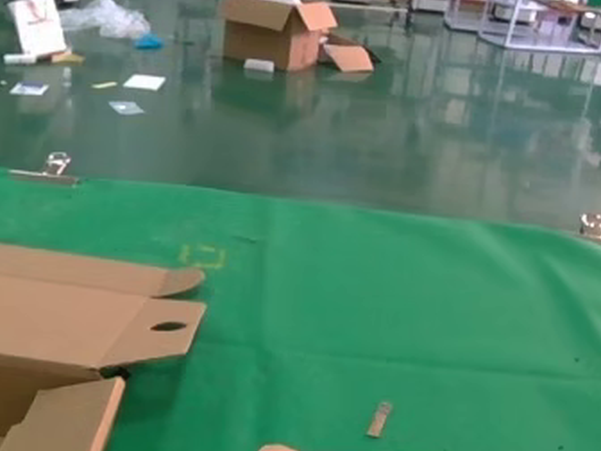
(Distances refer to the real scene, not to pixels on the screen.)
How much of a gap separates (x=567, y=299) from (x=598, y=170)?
308.4cm

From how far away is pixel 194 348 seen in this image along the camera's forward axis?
1.640ft

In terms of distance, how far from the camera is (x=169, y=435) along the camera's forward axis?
41.8cm

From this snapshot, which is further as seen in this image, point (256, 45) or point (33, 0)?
point (256, 45)

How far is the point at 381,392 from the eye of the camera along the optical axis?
1.586 feet

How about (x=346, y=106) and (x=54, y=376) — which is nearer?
(x=54, y=376)

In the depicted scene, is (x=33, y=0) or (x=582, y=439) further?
(x=33, y=0)

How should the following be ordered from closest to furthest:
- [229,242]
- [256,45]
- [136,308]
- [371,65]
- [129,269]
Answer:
[136,308] < [129,269] < [229,242] < [256,45] < [371,65]

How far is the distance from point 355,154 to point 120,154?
3.455ft

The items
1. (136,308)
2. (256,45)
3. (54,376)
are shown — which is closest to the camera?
(54,376)

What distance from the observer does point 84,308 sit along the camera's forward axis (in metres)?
0.492

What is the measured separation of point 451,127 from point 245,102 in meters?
1.084

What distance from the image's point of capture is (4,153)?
2.706 metres

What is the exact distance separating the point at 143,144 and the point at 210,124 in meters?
0.421

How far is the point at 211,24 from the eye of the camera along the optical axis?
17.053ft

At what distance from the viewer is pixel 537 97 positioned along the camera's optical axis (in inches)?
175.96

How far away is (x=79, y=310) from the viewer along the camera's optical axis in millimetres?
485

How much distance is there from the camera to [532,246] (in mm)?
721

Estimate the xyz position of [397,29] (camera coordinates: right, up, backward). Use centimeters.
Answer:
(77.8, 158.2, -570.1)

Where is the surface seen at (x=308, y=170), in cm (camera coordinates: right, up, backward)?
(3.0, 23.1, -297.3)

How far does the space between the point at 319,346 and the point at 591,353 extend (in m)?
0.212

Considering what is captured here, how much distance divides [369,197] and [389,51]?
2541 millimetres

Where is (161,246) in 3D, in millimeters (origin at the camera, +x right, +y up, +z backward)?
(-127, -19, -632)
